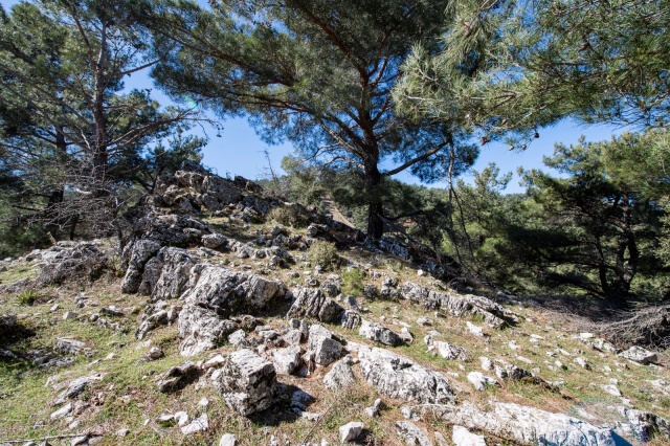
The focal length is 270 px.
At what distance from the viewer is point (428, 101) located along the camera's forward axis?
3820 millimetres

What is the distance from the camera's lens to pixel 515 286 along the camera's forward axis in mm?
11766

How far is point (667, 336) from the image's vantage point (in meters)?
4.90

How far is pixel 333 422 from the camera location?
2275 mm

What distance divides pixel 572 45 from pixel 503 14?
3.42 feet

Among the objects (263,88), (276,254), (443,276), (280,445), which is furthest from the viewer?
(263,88)

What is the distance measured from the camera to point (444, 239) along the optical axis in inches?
546

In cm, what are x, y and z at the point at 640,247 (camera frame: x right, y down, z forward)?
(1210, 98, 1084)

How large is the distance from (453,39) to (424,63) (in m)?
0.51

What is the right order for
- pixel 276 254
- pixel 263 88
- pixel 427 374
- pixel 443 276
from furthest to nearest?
pixel 263 88, pixel 443 276, pixel 276 254, pixel 427 374

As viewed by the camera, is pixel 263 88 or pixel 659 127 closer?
pixel 659 127

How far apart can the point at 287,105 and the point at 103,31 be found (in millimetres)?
4797

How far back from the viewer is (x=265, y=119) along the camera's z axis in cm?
911

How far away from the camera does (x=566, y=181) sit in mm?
9453

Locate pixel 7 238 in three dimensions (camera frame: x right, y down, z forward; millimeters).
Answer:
(-10564, 490, 8828)

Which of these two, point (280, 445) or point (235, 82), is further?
point (235, 82)

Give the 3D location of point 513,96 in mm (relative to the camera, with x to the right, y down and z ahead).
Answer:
(2164, -1529, 3314)

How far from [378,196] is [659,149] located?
511 centimetres

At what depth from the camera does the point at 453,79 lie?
386 cm

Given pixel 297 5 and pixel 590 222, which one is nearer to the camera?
pixel 297 5

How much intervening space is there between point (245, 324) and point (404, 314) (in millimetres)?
2593

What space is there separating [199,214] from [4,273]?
13.2 feet

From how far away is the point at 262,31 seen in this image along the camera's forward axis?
7055 millimetres
